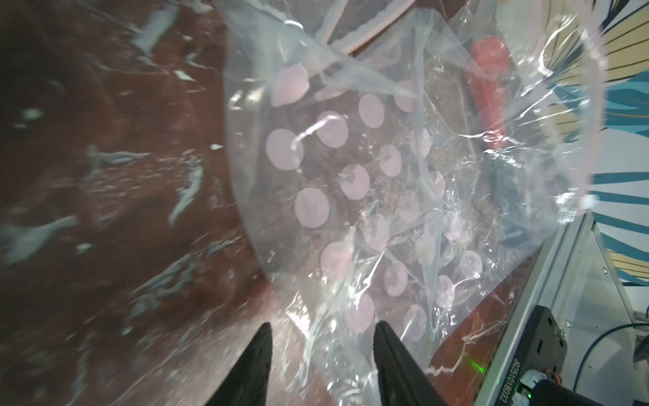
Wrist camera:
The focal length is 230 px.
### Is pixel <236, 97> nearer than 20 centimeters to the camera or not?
yes

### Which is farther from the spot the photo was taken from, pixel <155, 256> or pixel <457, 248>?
Pixel <457, 248> is further.

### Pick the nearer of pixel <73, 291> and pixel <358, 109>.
Pixel <73, 291>, it seems.

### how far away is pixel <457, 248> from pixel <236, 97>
Looks like 22.7 centimeters.

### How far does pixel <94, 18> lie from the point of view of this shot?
Pixel <94, 18> sits about 11.4 centimeters away.

